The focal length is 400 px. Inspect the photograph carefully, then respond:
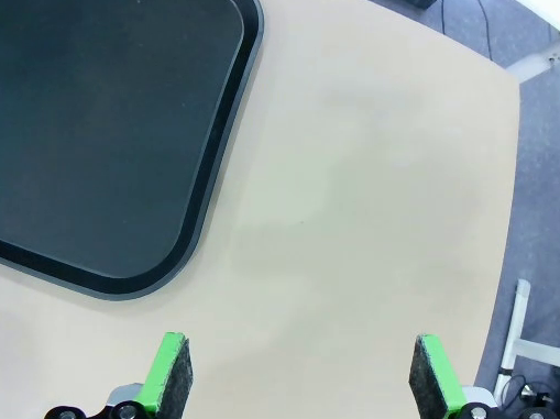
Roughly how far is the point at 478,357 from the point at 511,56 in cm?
154.3

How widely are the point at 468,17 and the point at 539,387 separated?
5.015 ft

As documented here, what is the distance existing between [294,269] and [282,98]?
0.13 metres

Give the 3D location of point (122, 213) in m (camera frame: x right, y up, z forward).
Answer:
(-0.111, -0.002, 0.267)

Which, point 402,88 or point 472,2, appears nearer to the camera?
point 402,88

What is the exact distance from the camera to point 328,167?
0.996 feet

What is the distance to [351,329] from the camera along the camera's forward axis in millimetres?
294

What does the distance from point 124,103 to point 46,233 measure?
0.364 ft

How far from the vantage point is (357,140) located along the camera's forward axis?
12.24 inches

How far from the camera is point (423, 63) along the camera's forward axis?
1.091ft

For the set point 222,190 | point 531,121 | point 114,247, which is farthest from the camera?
point 531,121

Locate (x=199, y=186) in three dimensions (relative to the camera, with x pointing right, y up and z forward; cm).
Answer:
(-5.6, 1.6, 27.6)

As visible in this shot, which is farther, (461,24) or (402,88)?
(461,24)

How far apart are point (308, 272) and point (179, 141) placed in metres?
0.14

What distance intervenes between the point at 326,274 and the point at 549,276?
141.4 centimetres

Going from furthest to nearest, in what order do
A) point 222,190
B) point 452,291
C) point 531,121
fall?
point 531,121 > point 452,291 > point 222,190

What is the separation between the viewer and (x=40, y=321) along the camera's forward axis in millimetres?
249

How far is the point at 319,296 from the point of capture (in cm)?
29.2

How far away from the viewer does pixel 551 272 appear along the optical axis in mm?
1276

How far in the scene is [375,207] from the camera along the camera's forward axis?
30.8 cm

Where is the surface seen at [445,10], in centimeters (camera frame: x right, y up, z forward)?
(64.1, 79.9, 134.9)

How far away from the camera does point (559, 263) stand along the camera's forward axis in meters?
1.29

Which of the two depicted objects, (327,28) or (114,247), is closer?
(114,247)
